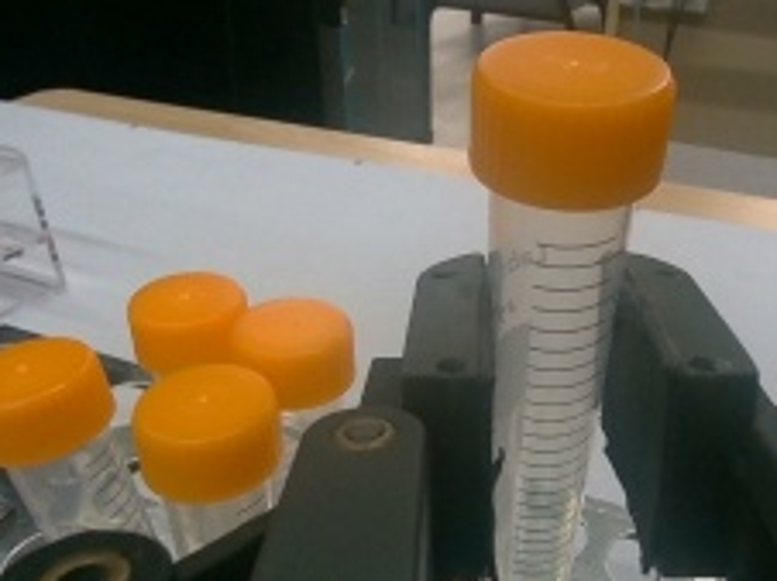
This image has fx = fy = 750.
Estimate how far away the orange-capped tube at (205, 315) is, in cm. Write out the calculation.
Real size ≈ 1.9 cm
Edges: (133, 331), (244, 307)
Apparent size = √((244 - 133)² + (331 - 307)²) = 114 px
Depth = focal length · real size / apparent size = 750 · 1.9 / 114 = 12.5 cm
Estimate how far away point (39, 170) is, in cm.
51.1
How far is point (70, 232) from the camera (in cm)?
43.6
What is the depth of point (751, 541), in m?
0.076
